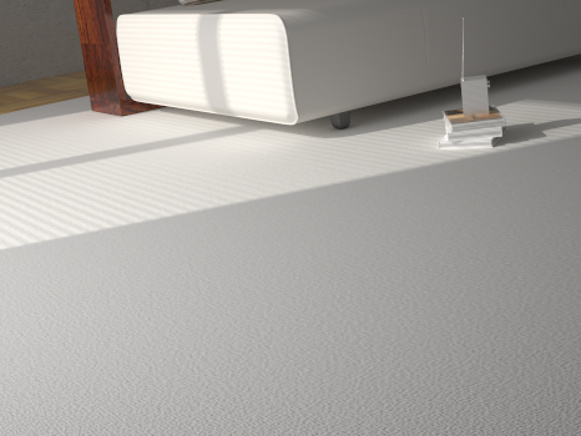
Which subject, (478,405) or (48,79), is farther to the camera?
(48,79)

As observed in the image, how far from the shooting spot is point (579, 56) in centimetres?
564

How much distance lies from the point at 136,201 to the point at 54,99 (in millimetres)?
3101

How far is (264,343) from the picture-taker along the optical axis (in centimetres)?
239

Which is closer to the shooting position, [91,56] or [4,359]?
[4,359]

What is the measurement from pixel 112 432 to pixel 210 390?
23 centimetres

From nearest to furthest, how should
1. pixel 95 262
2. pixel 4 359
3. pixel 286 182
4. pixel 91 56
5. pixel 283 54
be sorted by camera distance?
1. pixel 4 359
2. pixel 95 262
3. pixel 286 182
4. pixel 283 54
5. pixel 91 56

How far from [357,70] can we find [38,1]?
4007 millimetres

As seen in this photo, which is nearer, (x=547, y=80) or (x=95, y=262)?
(x=95, y=262)

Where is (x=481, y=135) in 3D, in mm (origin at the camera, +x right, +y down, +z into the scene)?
(668, -292, 3945)

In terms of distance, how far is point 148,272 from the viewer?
299 centimetres

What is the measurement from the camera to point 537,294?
2491 mm

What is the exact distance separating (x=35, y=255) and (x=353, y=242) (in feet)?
3.20

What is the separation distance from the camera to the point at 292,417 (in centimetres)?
202

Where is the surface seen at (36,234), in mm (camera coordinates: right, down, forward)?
(-824, 55, 3528)

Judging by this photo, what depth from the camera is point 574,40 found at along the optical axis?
5.10 m

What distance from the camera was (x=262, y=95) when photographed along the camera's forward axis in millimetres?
4483

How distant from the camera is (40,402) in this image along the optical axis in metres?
2.21

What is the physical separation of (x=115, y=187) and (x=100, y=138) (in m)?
1.11

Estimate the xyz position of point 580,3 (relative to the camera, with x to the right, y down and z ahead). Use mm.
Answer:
(1297, -968, 5085)

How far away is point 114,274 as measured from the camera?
9.86 feet

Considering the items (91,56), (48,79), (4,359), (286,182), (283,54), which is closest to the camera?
(4,359)

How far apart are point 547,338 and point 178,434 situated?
0.77 m
